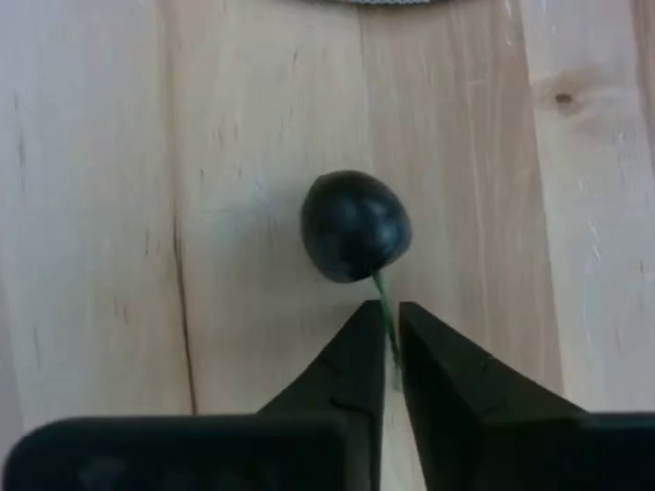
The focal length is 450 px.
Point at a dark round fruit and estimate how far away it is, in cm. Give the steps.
Pixel: (354, 216)
Edge pixels: (322, 177), (379, 269)
Span in the image = √((379 - 322)² + (269 - 177)²) = 108 px
True span ≈ 2.5 cm
Depth = focal length × true span / span in the image = 450 × 2.5 / 108 = 10.4 cm
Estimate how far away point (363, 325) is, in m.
0.090
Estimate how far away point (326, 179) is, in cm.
10.5
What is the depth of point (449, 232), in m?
0.114
